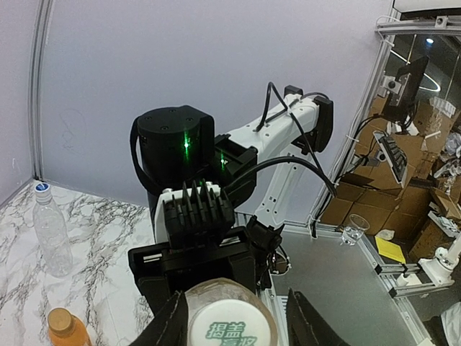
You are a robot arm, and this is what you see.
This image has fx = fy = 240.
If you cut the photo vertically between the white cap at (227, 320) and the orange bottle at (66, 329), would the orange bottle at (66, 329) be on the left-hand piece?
Yes
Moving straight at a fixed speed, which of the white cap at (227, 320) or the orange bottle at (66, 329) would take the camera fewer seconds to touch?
The white cap
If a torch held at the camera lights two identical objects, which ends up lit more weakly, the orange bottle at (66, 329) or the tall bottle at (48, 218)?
The tall bottle
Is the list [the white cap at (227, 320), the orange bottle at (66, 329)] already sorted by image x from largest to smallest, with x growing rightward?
Yes
